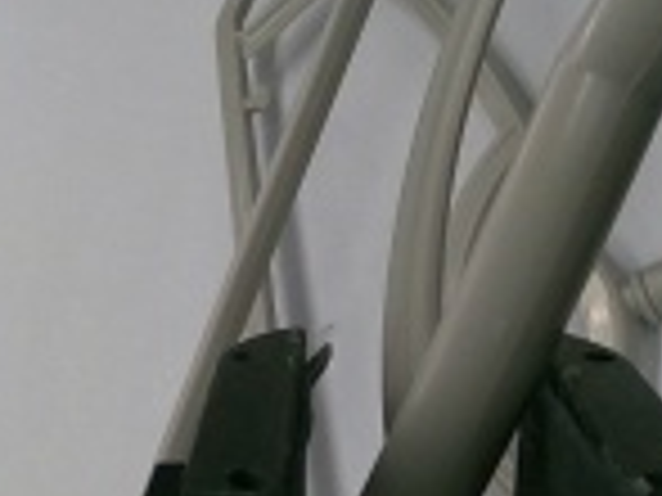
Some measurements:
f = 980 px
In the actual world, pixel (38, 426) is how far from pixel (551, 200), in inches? 12.0 in
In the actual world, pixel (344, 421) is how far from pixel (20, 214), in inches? 8.0 in
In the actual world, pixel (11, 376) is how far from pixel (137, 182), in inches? 3.6 in
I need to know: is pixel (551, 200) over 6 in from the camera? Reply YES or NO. NO
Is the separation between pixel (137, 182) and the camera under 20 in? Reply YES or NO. YES
